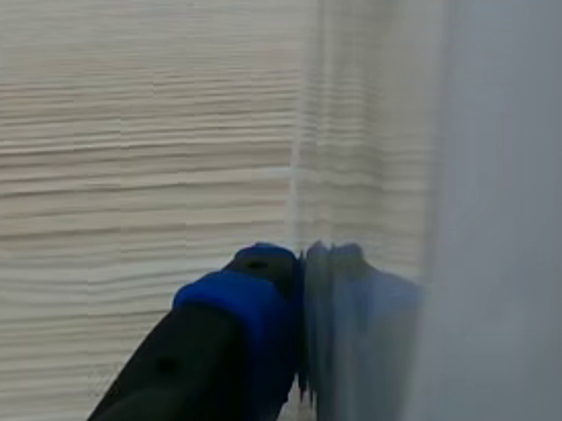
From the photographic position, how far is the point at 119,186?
20.3cm

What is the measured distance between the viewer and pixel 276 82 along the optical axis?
21.5 centimetres

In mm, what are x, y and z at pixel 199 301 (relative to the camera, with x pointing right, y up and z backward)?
(-10, -12, -102)

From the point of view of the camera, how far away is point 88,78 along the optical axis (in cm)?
21.9

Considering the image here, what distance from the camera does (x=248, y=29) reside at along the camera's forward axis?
0.23 m

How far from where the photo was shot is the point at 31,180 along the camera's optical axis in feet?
0.67

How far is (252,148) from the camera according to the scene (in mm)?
206

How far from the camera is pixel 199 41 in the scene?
0.733ft

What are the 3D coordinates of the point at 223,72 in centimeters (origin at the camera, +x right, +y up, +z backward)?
(-1.6, 3.7, -21.8)

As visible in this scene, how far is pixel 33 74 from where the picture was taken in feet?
0.72

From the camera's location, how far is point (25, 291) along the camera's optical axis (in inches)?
7.48

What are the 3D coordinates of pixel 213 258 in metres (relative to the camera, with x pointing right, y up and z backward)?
(-0.016, -0.012, -0.193)
